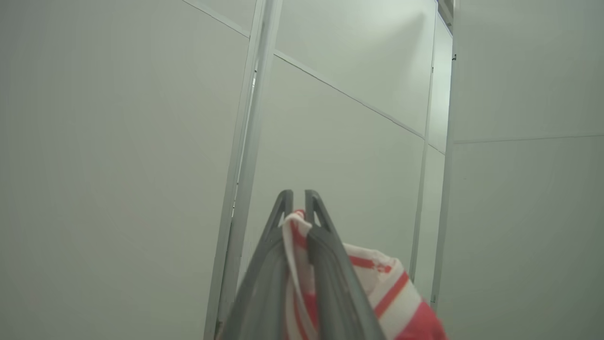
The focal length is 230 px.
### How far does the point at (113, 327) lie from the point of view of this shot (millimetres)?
Roughly 435 millimetres from the viewpoint.

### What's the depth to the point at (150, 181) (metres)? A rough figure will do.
About 0.47 metres.

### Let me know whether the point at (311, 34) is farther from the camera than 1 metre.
No

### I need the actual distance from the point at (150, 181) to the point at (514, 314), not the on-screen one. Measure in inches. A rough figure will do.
It comes to 41 inches.

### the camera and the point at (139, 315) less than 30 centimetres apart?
No

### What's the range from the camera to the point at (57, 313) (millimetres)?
378 millimetres or so.

